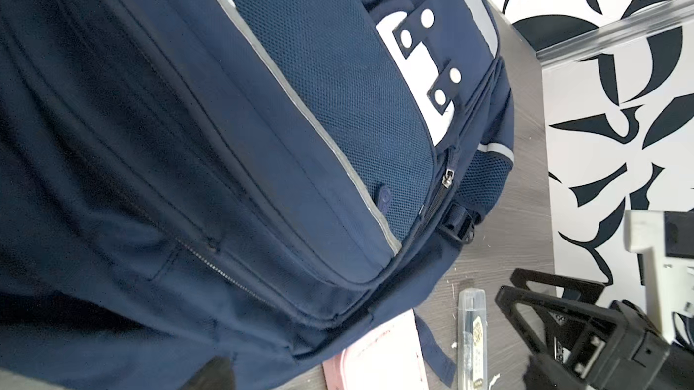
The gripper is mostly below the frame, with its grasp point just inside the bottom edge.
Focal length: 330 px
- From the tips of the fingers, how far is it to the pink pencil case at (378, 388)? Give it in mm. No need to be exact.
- The gap is 187 millimeters.
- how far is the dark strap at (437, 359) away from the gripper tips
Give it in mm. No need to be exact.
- Roughly 299 millimeters.
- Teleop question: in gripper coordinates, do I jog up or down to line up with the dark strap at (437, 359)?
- Move down.
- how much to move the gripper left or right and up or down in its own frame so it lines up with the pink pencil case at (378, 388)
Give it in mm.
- Shift 6 millimeters right and 156 millimeters down.
